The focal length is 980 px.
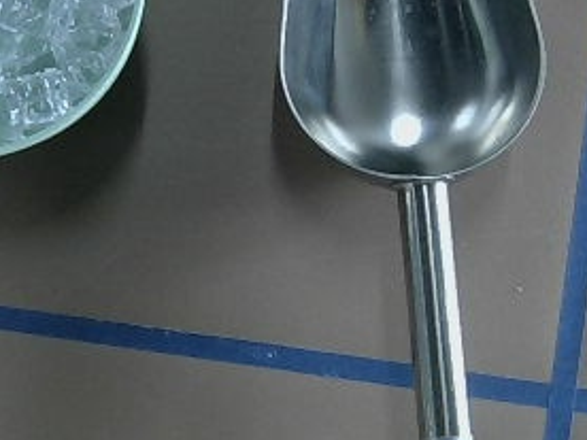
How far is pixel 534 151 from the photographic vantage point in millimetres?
404

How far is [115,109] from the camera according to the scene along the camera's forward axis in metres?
0.41

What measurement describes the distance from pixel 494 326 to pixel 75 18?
204mm

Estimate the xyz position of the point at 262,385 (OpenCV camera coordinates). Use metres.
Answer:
(-0.013, 0.067, 0.400)

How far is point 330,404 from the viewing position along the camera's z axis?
39.9 centimetres

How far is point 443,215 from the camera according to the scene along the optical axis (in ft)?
1.17

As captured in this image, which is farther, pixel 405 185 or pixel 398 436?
pixel 398 436

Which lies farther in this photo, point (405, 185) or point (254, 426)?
point (254, 426)

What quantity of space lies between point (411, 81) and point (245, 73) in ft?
0.23

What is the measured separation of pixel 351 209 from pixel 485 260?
0.191 feet

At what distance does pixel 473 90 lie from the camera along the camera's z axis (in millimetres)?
378

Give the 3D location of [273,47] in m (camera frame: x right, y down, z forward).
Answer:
(-0.008, -0.071, 0.407)

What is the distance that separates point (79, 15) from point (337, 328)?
0.521ft

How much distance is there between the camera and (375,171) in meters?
0.36

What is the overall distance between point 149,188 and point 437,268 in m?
0.13

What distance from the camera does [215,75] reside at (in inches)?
16.02

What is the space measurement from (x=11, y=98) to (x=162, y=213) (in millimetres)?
78

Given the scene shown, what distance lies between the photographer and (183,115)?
406mm

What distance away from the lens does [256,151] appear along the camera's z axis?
40.5cm

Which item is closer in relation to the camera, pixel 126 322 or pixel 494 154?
pixel 494 154

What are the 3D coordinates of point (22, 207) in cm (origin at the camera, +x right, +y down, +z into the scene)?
(-11.2, -0.5, 40.4)
